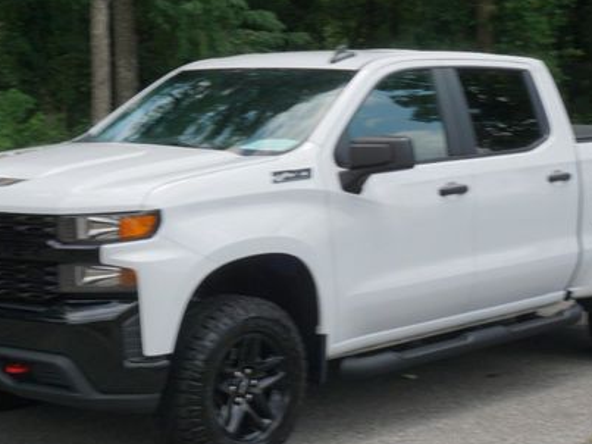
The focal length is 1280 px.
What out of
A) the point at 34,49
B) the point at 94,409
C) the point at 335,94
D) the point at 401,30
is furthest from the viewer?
the point at 401,30

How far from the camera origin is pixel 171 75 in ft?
24.5

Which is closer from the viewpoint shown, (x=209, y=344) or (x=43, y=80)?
(x=209, y=344)

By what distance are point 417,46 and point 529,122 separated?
9.70m

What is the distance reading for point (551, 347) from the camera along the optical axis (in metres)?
8.63

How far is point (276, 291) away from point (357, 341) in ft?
1.64

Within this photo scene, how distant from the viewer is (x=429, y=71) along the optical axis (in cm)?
698

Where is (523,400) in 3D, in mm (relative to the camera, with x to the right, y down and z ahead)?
(1275, 999, 7158)

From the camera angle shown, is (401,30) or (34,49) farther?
(401,30)

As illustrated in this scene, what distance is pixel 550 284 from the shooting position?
292 inches

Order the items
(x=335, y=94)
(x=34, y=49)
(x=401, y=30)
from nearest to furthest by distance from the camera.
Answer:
(x=335, y=94), (x=34, y=49), (x=401, y=30)

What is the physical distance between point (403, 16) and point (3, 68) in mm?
6135

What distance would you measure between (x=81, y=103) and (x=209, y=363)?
9.74 metres

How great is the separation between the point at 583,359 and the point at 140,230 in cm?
391

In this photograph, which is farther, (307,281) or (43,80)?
(43,80)

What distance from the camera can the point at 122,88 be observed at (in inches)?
532

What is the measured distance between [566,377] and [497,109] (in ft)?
5.64

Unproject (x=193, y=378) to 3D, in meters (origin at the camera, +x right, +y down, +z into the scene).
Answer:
(-0.44, 0.67, 5.50)

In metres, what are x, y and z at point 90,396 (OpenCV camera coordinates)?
(-0.86, 0.73, 5.34)

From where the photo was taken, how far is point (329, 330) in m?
6.15

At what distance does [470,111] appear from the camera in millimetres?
7096

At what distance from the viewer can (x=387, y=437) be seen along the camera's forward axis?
21.0ft

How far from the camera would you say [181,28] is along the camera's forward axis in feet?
42.5
